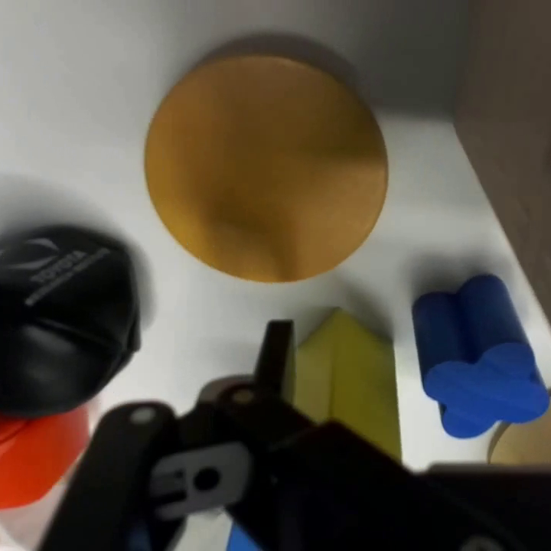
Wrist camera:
<question>If a tape measure were stretched from the yellow block located at (350, 383) to the blue flower-shaped block located at (478, 360), which way would it unroll in the image, right or left?</question>
<answer>right</answer>
<question>Which direction, left or right from the camera's perspective, does the blue flower-shaped block located at (478, 360) travel if someone pushes it directly toward the yellow block located at (350, 383)?</question>
<answer>left</answer>
